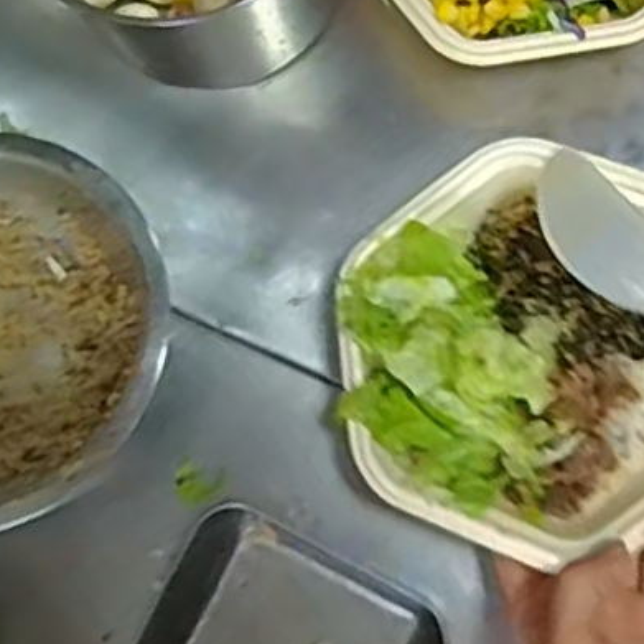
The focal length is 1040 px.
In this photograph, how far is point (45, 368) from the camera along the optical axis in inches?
23.18

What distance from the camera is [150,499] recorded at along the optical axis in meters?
0.577

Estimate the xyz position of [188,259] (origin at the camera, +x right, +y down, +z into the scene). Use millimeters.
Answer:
(-73, -36, 586)

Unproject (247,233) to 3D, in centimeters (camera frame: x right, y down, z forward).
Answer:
(-4.1, -5.1, 59.1)

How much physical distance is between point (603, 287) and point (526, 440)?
9.6 cm

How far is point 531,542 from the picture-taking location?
1.565 ft

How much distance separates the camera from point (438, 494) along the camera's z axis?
1.609ft

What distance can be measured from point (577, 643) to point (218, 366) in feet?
0.800

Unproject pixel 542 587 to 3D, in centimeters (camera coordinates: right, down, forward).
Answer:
(10.2, 12.1, 48.3)

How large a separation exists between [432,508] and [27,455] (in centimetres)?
21.7

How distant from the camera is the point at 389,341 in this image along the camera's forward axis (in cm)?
50.7

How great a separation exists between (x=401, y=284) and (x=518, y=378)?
0.072 metres

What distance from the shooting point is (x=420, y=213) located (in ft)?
1.711

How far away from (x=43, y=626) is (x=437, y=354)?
254 millimetres

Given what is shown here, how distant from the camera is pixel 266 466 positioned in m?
0.573

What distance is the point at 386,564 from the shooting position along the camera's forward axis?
559 mm

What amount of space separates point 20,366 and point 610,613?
334mm

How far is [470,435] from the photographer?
0.488m
